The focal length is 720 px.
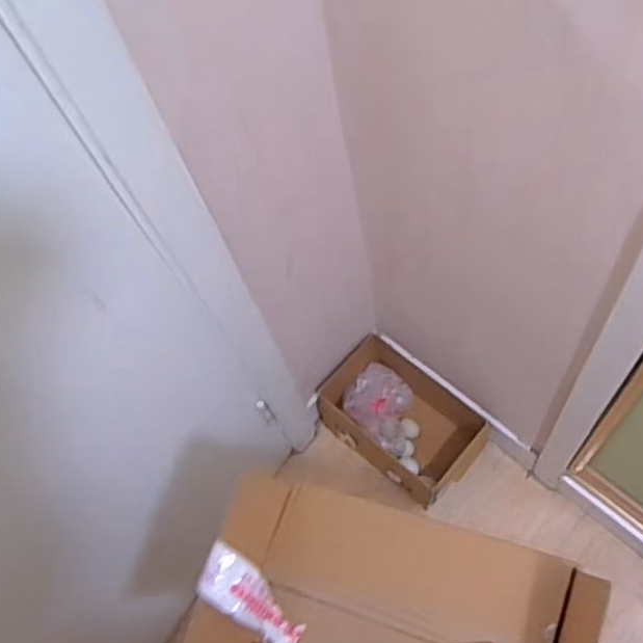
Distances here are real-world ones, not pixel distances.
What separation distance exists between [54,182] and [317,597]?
0.443 metres

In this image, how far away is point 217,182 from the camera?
81.2cm

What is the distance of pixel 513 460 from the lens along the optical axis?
1.338 metres

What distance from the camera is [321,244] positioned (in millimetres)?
1074

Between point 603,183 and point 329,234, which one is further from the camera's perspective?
point 329,234

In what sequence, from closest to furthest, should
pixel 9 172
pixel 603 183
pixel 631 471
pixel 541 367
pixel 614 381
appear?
pixel 9 172 → pixel 603 183 → pixel 614 381 → pixel 541 367 → pixel 631 471

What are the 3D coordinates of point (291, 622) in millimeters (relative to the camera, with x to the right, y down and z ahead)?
(-30, 300, 694)

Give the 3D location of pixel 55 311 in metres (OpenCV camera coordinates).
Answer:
(-0.242, -0.006, 0.703)

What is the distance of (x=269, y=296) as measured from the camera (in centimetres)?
104.4

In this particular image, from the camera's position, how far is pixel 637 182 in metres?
0.615

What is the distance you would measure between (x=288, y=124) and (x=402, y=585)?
518mm

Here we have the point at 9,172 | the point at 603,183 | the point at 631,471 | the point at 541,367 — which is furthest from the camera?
the point at 631,471

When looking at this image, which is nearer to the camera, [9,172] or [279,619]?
[9,172]

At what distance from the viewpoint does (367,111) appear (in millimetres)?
875

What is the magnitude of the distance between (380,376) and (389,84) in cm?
70.8

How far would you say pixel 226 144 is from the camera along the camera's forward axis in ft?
2.612

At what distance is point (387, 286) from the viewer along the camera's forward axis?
4.093ft

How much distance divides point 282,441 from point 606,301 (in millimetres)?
780

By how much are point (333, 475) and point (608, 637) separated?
60.7 cm

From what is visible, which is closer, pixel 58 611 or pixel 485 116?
pixel 485 116

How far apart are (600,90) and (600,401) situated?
0.491 m

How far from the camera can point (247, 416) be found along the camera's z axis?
3.825ft

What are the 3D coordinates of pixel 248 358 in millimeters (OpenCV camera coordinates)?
(-103, 57, 1065)
